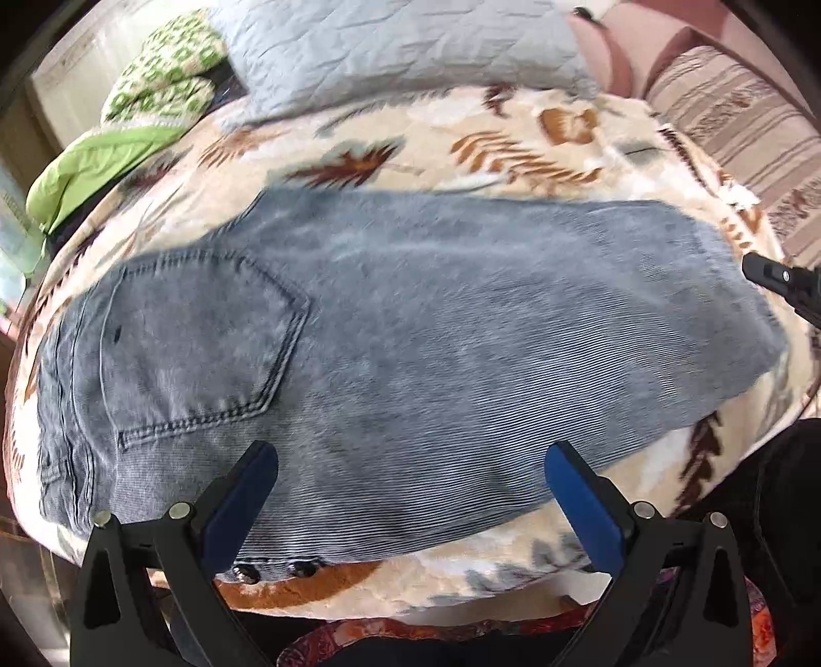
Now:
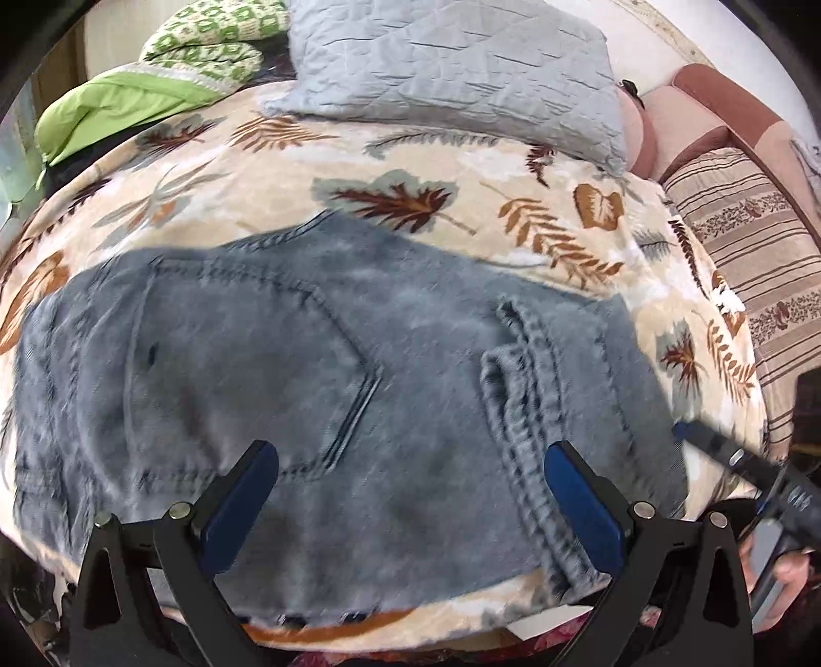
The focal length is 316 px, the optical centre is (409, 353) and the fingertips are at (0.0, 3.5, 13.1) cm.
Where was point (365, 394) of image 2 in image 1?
[293, 331]
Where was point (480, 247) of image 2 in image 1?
[426, 181]
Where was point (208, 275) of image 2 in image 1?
[160, 267]
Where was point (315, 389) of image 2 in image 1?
[248, 335]
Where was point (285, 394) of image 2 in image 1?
[220, 345]
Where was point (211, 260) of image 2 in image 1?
[162, 255]
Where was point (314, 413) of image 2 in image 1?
[247, 356]
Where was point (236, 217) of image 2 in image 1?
[202, 223]
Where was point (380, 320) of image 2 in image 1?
[308, 263]
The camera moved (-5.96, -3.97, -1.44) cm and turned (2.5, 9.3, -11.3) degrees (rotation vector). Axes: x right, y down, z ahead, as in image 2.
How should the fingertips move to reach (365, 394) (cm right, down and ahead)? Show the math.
Same point in image 1: (293, 331)
Lens distortion: small
Corrected for the turn = (293, 331) rotated by (-2.5, -9.3, 11.3) degrees = (237, 314)
Shift in x = 237 - 365 = -128 px
Pixels from centre = 237 - 409 = -172 px
Depth = (focal length · move right - pixels from centre · move ahead) / shift = (316 · (-5.96) - (-172) · (-1.44)) / (-128) = (-1883.36 - 247.68) / (-128) = -2131.04 / (-128) = 16.6 cm
Right of the camera = (x - centre x) · depth / focal length = (365 - 409) · 16.6 / 316 = -2.3 cm
Down from the camera = (y - centre y) · depth / focal length = (394 - 353) · 16.6 / 316 = 2.2 cm
From the fingertips = (right, down, depth) - fingertips = (-2.3, 2.2, 16.6) - (0.0, 3.5, 13.1) = (-2.3, -1.3, 3.5) cm
Would the fingertips close on that exact spot? no
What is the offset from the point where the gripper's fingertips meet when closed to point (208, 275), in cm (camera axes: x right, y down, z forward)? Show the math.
Same point in image 1: (160, 267)
Lens distortion: too large to triangulate
Depth by eye ≈ 13.7 cm
Right of the camera ≈ -10.5 cm
Down from the camera ≈ -4.0 cm
From the fingertips = (right, down, depth) - fingertips = (-10.5, -4.0, 13.7) - (0.0, 3.5, 13.1) = (-10.5, -7.5, 0.6) cm
Would the fingertips close on that exact spot? no
